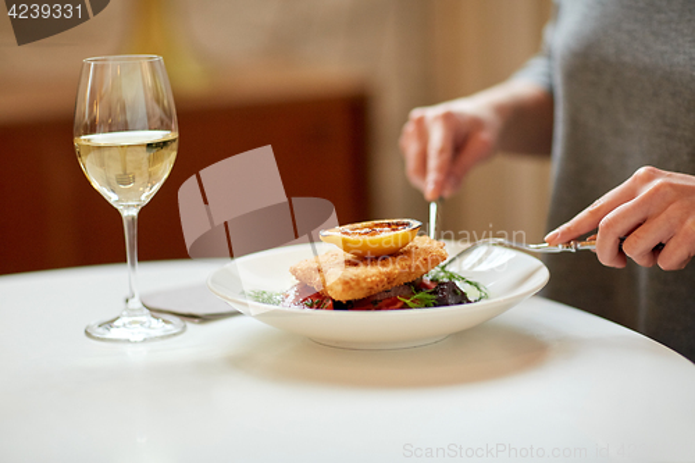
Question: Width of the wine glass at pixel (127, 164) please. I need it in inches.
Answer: 2.9 inches

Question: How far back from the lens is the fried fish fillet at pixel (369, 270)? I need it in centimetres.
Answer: 80.3 centimetres

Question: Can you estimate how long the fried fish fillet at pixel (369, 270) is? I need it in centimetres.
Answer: 11.9 centimetres

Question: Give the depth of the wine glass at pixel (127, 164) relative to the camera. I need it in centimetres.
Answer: 84.7 centimetres

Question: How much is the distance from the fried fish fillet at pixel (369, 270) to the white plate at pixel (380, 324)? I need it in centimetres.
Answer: 6.1 centimetres

